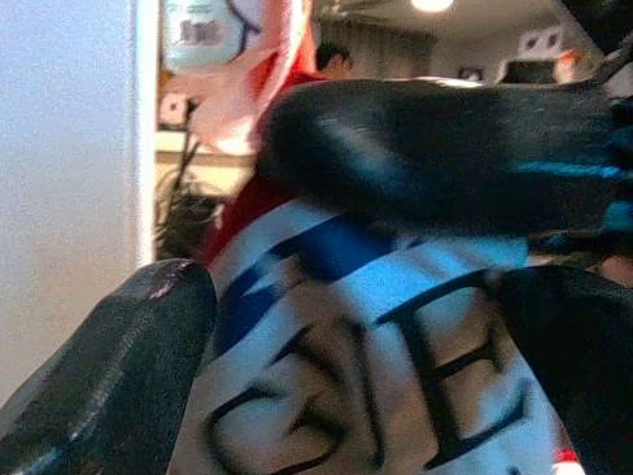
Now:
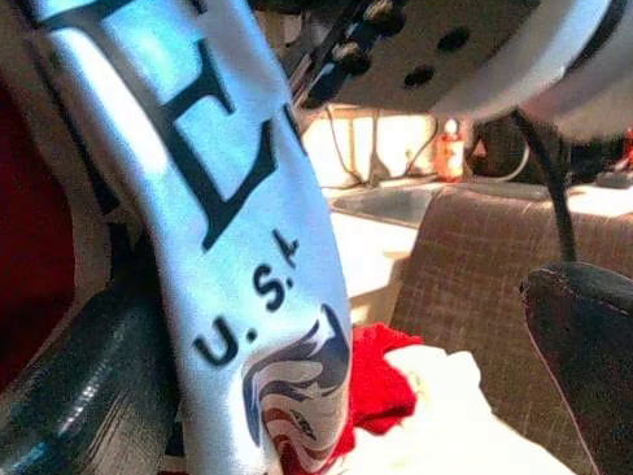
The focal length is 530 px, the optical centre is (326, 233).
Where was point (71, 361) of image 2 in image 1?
on the gripper
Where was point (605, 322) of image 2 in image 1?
on the gripper
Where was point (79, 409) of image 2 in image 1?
on the gripper
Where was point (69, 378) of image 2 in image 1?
on the gripper
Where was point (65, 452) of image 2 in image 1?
on the gripper
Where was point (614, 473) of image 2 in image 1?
on the gripper
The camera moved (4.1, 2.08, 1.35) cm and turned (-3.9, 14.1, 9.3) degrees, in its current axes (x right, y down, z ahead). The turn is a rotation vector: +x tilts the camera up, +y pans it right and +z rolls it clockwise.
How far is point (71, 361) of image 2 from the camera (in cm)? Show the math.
Same point in image 1: it moves with the camera, so can't triangulate
Estimated depth ≈ 6.3 cm
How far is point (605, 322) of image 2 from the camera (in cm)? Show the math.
Same point in image 1: it moves with the camera, so can't triangulate
Estimated depth ≈ 7.6 cm
